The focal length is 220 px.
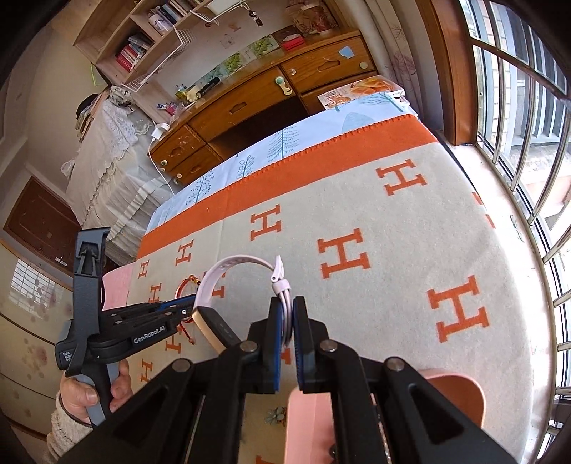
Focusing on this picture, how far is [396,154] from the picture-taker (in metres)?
0.222

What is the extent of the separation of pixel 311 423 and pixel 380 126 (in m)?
0.354

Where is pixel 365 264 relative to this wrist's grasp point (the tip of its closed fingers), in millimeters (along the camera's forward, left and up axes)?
(58, -70, 20)

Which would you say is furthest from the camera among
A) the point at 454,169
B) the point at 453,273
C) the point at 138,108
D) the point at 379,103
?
the point at 138,108

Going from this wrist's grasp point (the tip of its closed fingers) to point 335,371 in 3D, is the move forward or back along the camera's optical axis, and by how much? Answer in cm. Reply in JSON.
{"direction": "back", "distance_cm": 6.6}

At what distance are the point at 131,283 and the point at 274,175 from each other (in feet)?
1.444

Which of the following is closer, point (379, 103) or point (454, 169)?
point (454, 169)

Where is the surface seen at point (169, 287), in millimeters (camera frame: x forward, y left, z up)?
(332, 200, -71)

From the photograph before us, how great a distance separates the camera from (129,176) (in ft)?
3.210

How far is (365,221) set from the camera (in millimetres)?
206

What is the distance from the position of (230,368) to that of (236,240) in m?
0.240

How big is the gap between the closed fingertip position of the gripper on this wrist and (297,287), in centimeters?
8.4

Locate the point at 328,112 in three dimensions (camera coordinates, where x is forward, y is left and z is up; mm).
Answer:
(341, -78, 245)

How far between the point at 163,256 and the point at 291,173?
30.1cm

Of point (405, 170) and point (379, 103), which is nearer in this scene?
point (405, 170)

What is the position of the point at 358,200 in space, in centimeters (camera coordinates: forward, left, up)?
(22.2, -7.7, 4.9)

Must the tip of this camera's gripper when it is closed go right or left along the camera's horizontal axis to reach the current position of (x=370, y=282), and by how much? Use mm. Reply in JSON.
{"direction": "right", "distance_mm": 72}

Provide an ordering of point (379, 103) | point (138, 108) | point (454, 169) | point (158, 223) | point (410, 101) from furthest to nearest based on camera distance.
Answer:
1. point (138, 108)
2. point (410, 101)
3. point (158, 223)
4. point (379, 103)
5. point (454, 169)

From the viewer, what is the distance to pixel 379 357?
0.144 m

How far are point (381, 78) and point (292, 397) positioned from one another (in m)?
0.806

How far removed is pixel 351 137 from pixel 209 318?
284 mm

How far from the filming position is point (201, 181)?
18.23 inches

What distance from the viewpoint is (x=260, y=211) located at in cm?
29.5

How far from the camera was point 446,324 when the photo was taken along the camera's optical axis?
0.127m

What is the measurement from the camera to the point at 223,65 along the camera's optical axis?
96.2cm

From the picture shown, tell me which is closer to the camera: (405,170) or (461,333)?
(461,333)

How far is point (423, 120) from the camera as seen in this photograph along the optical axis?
69.5 cm
